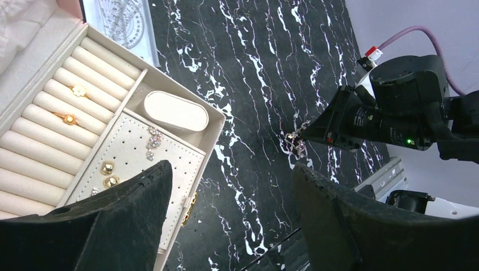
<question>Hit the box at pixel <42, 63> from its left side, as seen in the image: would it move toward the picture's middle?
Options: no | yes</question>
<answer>yes</answer>
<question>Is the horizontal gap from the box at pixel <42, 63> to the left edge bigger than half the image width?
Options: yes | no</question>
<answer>no</answer>
